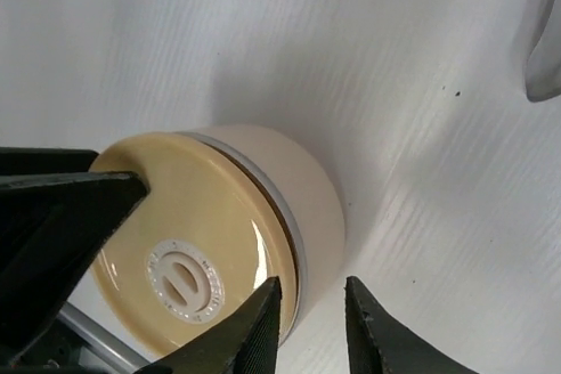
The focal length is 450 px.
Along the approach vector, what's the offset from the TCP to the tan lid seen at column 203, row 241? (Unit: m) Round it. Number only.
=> 0.04
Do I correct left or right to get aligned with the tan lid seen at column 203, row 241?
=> left
